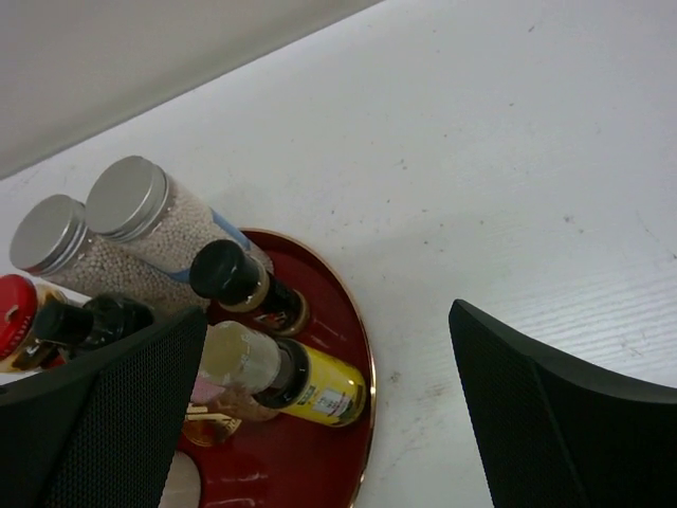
the small black-capped bottle at (226,275) measured width = 3.4 centimeters
the red tray at (288,460) → the small black-capped bottle at (226,275) length = 14.9 centimeters
